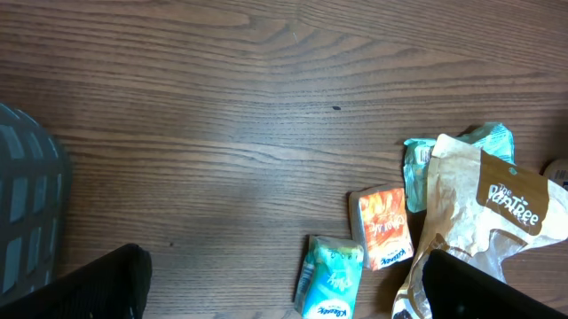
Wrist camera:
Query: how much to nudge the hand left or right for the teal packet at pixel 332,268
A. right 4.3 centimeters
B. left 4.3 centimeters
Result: A
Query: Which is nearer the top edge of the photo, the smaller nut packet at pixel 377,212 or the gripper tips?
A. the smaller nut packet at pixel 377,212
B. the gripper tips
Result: A
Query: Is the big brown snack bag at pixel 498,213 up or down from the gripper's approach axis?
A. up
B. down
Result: B
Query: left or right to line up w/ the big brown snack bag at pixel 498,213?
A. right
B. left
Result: A
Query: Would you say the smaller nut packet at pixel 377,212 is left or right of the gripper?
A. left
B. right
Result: B
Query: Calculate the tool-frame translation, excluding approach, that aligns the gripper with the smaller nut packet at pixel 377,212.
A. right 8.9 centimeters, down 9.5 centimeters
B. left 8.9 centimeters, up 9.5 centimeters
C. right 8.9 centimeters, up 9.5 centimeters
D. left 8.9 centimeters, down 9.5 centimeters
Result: A
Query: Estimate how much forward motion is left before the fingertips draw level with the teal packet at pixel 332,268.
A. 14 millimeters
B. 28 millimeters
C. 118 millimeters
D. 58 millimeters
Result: C
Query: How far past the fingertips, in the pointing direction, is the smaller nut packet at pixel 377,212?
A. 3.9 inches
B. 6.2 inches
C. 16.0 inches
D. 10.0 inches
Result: B
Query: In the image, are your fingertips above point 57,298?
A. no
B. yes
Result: B
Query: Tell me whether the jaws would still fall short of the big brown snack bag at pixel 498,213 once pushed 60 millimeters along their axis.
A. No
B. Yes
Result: B
